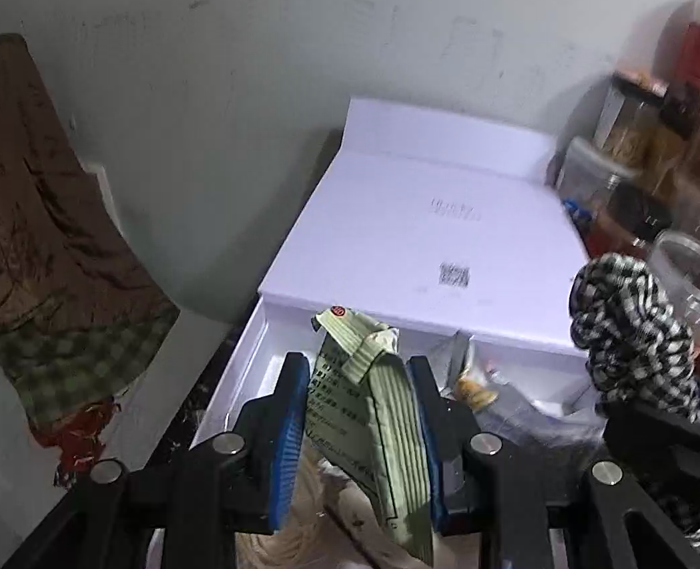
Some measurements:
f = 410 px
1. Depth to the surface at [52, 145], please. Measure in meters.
Roughly 0.493 m from the viewpoint.
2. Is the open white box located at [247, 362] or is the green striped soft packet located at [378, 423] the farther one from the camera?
It would be the open white box.
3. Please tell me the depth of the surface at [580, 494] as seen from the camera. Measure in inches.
That's 2.5 in.
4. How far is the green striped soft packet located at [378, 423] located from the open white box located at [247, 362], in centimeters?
Best guess: 14.7 cm.
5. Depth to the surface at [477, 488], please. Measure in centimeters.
7.1 cm, roughly.
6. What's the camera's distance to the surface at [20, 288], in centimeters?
Around 45.3 cm.
